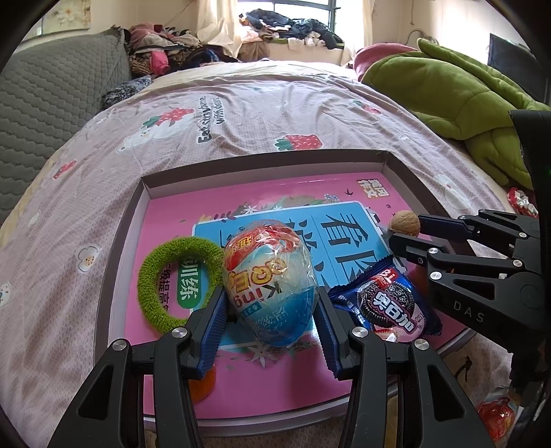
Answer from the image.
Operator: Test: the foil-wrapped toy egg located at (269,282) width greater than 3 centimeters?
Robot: Yes.
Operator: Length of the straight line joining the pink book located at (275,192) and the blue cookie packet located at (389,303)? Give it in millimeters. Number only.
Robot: 148
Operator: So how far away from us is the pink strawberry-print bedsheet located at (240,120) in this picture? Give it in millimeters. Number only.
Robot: 329
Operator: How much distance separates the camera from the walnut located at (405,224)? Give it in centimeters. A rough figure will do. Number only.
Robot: 15
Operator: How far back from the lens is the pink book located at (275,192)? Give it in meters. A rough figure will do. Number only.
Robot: 0.21
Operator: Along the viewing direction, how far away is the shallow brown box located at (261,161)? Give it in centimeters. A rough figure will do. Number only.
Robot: 22
